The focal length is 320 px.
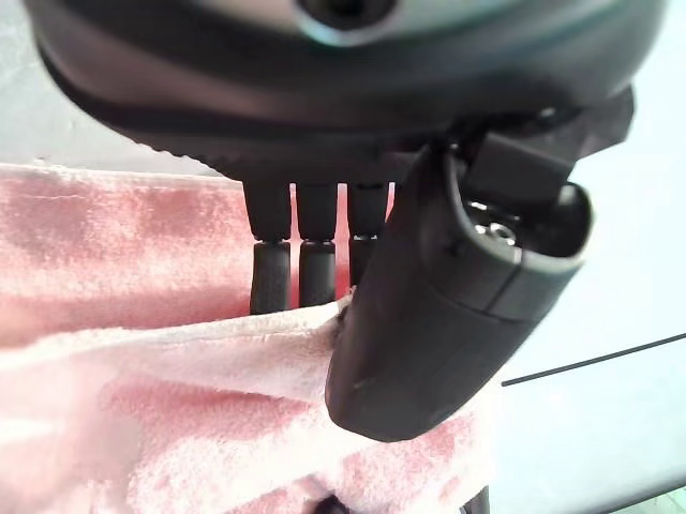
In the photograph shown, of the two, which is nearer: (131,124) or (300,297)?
(131,124)

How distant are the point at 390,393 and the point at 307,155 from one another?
0.177 feet

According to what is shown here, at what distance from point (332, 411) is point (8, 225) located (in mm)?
172

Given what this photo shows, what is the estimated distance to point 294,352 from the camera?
4.17 inches

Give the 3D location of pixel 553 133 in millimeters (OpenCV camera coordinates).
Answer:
(31, -20, 48)

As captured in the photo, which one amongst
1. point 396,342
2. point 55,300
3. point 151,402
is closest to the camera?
point 396,342

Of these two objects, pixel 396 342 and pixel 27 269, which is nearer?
pixel 396 342

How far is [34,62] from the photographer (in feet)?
0.559

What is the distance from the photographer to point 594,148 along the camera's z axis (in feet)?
0.169

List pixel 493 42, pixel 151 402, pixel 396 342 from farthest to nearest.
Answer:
pixel 151 402 > pixel 396 342 > pixel 493 42

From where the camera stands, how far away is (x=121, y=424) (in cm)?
12.1

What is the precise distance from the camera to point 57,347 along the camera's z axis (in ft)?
0.433

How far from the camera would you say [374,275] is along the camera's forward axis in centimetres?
6.7

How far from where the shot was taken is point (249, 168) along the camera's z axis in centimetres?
8.8

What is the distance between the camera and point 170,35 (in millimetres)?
41

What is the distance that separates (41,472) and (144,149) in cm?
16.5

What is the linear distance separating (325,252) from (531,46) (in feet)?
0.338

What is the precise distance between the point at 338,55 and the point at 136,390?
130 millimetres

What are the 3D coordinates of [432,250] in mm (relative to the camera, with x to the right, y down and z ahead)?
(15, -3, 53)

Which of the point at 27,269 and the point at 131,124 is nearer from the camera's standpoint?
the point at 131,124

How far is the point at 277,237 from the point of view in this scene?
133 mm

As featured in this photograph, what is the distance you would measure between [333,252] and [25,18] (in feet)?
0.678

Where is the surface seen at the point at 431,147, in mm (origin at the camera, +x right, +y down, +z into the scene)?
(15, -20, 55)
